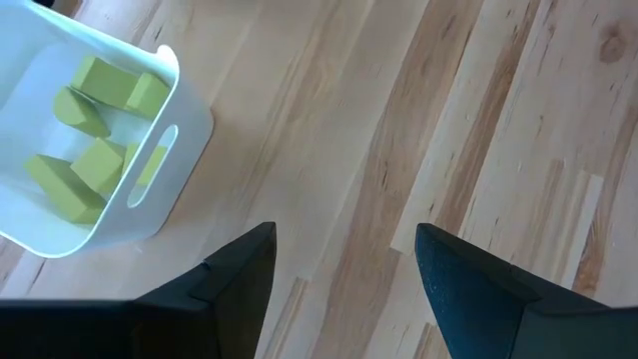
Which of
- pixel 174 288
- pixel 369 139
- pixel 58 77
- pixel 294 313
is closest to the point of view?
pixel 174 288

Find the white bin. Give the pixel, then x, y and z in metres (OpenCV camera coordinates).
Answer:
(120, 190), at (-0.112, 0.006, 0.182)

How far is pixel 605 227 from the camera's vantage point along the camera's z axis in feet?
0.785

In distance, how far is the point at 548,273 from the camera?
236 mm

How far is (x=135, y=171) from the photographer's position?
0.187 metres

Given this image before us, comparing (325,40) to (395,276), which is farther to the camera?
(325,40)

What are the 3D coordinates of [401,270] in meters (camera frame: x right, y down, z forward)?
(0.062, 0.069, 0.243)

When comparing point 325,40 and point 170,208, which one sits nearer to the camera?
point 170,208

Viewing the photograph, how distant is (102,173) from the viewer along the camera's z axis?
231 millimetres

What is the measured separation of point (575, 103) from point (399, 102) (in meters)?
0.141

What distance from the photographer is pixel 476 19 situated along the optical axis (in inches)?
10.85

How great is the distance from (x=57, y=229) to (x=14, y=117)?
13.8 cm

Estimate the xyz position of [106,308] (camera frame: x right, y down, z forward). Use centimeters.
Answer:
(-2.3, 1.4, 3.5)

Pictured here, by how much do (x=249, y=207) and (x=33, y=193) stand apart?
17.1cm

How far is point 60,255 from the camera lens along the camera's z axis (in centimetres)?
18.0

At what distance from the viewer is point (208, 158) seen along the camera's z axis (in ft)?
0.875

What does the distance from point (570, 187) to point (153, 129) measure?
0.297 meters

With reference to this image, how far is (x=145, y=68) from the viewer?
0.249 m
